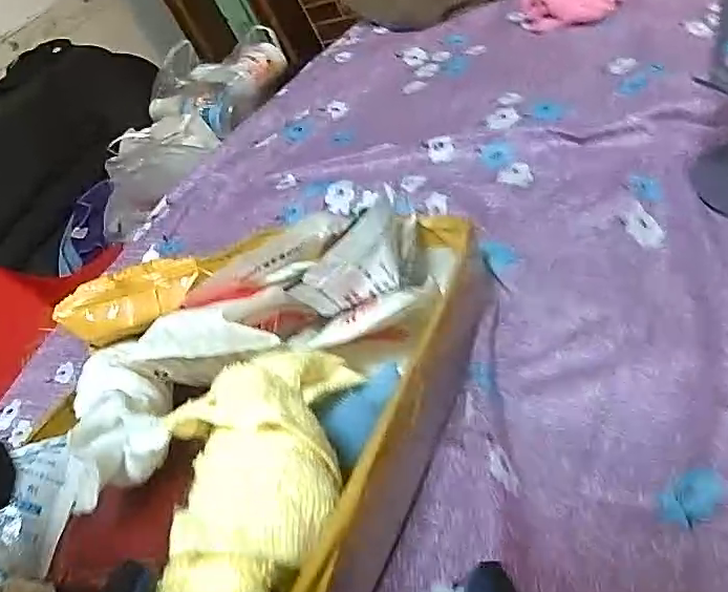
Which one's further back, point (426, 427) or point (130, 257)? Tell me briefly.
Of point (426, 427) and point (130, 257), the more remote from the camera is point (130, 257).

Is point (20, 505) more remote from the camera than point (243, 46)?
No

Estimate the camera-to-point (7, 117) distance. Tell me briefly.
The distance between the lens and point (7, 117) is 121.4 centimeters.

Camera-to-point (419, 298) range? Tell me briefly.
Looking through the camera, point (419, 298) is about 24.5 centimeters away.

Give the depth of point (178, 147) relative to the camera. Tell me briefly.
Point (178, 147) is at a depth of 102.2 centimeters.

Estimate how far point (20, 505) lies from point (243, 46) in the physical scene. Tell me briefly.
The direct distance between point (243, 46) and point (20, 505) works out to 125.8 centimeters.

